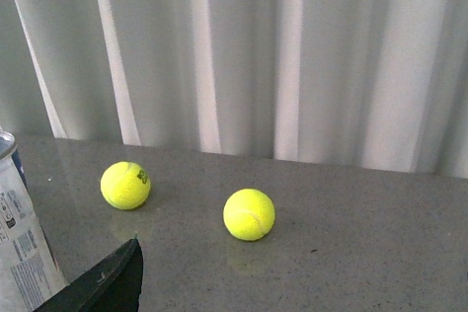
lateral offset of the can at (1, 240) from the gripper fingers?
[A] 21.8cm to the right
[B] 21.8cm to the left
B
The can at (1, 240) — how far ahead of the fingertips along the approach axis?
[A] 15.9cm
[B] 24.5cm
A
